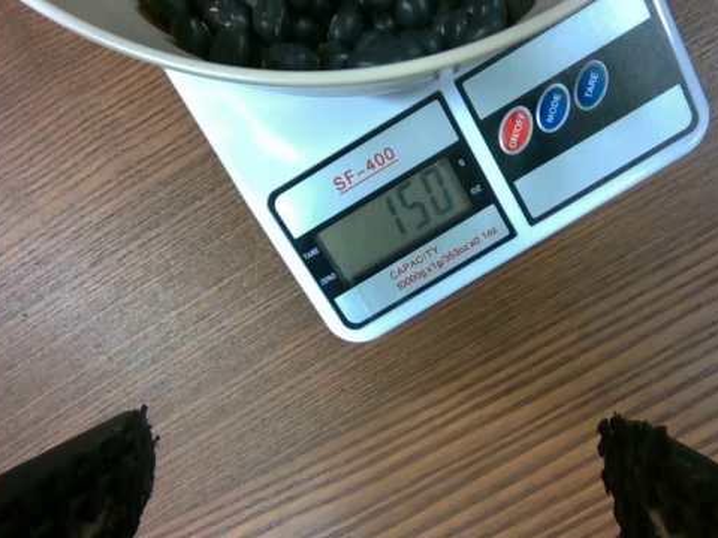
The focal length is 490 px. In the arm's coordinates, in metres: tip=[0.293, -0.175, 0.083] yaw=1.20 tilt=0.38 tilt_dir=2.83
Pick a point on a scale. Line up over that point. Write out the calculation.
Scale: at (407, 186)
Spot straight below the gripper: (393, 338)
Offset right in the picture ≈ 0.004 m
Offset up in the picture ≈ 0.056 m
Picture right, in the arm's axes = (cos(yaw), sin(yaw)) = (cos(1.20), sin(1.20)) = (0.362, 0.932)
Picture up, in the arm's axes = (-sin(yaw), cos(yaw)) = (-0.932, 0.362)
Move = offset right × picture right + offset up × picture up = 0.004 × (0.362, 0.932) + 0.056 × (-0.932, 0.362) = (-0.051, 0.024) m
Goal = tip + move = (0.293, -0.175) + (-0.051, 0.024) = (0.242, -0.151) m
Length of the move = √((-0.051)² + 0.024²) = 0.056 m
Lined up to begin with (within 0.02 m)? 0.056 ≥ 0.02, so no
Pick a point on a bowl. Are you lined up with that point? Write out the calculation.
Bowl: at (121, 36)
Spot straight below the gripper: (393, 338)
Offset right in the picture ≈ -0.044 m
Offset up in the picture ≈ 0.072 m
Picture right, in the arm's axes = (cos(yaw), sin(yaw)) = (cos(1.20), sin(1.20)) = (0.362, 0.932)
Picture up, in the arm's axes = (-sin(yaw), cos(yaw)) = (-0.932, 0.362)
Move = offset right × picture right + offset up × picture up = -0.044 × (0.362, 0.932) + 0.072 × (-0.932, 0.362) = (-0.083, -0.015) m
Goal = tip + move = (0.293, -0.175) + (-0.083, -0.015) = (0.210, -0.190) m
Length of the move = √((-0.083)² + (-0.015)²) = 0.084 m
Lined up (within 0.02 m)? 0.084 ≥ 0.02, so no
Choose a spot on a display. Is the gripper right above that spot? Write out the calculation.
Display: at (383, 229)
Spot straight below the gripper: (393, 338)
Offset right in the picture ≈ -0.003 m
Offset up in the picture ≈ 0.042 m
Picture right, in the arm's axes = (cos(yaw), sin(yaw)) = (cos(1.20), sin(1.20)) = (0.362, 0.932)
Picture up, in the arm's axes = (-sin(yaw), cos(yaw)) = (-0.932, 0.362)
Move = offset right × picture right + offset up × picture up = -0.003 × (0.362, 0.932) + 0.042 × (-0.932, 0.362) = (-0.040, 0.012) m
Goal = tip + move = (0.293, -0.175) + (-0.040, 0.012) = (0.253, -0.163) m
Length of the move = √((-0.040)² + 0.012²) = 0.042 m
Lined up (within 0.02 m)? 0.042 ≥ 0.02, so no
